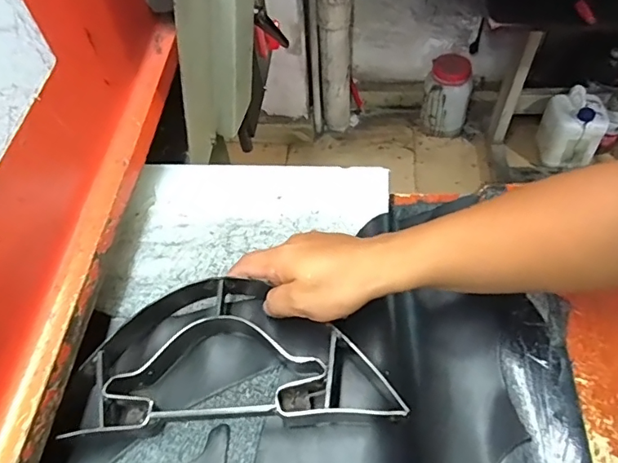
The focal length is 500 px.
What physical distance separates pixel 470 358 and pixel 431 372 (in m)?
0.038

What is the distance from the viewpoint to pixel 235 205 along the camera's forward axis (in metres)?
0.520

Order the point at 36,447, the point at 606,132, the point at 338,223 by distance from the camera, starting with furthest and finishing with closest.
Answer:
the point at 606,132
the point at 338,223
the point at 36,447

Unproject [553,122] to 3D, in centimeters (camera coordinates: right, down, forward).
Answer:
(86.5, -38.6, 178.0)

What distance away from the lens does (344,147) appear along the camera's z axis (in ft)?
6.690

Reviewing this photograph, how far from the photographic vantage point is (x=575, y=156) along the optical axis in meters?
1.754

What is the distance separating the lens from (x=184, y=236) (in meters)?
0.502

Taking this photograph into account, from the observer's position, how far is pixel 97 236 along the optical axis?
1.376 ft

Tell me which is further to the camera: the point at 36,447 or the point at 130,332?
the point at 130,332

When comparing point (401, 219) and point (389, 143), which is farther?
point (389, 143)

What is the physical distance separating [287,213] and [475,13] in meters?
1.621

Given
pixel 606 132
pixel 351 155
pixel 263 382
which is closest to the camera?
pixel 263 382

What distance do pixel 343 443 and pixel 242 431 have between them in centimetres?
7.8

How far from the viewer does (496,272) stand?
1.231ft

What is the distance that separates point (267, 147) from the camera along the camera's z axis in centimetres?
202.0

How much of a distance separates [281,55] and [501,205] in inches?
58.24

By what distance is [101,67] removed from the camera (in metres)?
0.461

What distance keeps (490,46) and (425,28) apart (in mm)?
253

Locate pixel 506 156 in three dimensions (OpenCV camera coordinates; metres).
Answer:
(0.736, -0.281, 1.870)

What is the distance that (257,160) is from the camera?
1.998 m

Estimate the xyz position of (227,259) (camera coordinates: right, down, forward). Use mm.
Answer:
(-78, 27, 481)

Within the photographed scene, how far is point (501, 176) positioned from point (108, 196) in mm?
1729

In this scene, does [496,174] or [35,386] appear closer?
[35,386]
